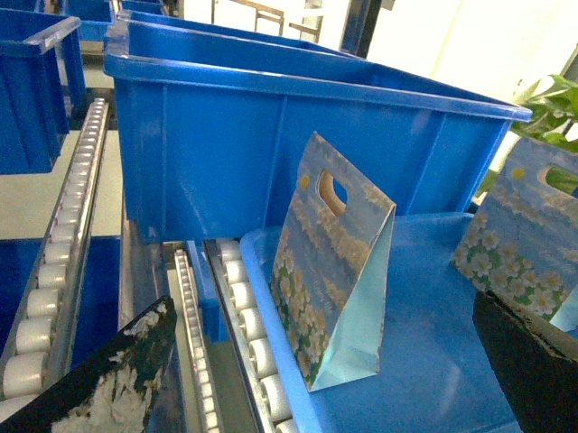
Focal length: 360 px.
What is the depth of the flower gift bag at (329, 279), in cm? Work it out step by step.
Real size ≈ 16.6 cm
Opposite edges: (319, 389), (341, 155)
Apparent size = √((341 - 319)² + (389 - 155)²) = 235 px
Distance = focal length × real size / apparent size = 360 × 16.6 / 235 = 25.4 cm
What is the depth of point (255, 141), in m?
0.33
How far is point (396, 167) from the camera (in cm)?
41.8
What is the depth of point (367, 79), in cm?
71.5
